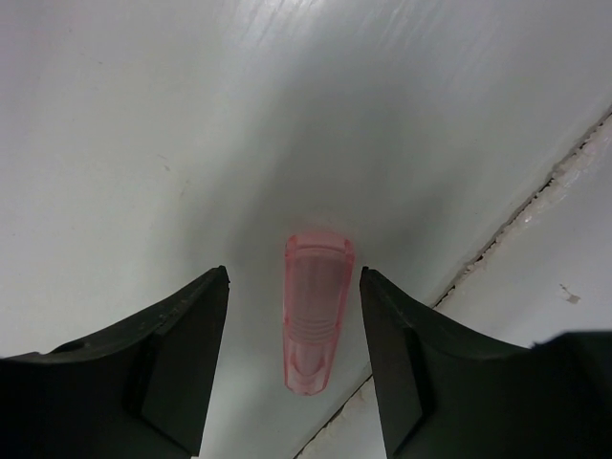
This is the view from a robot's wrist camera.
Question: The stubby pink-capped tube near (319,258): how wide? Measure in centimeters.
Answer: approx. 2.5 centimeters

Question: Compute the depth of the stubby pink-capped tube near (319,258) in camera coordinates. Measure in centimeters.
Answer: approx. 14.5 centimeters

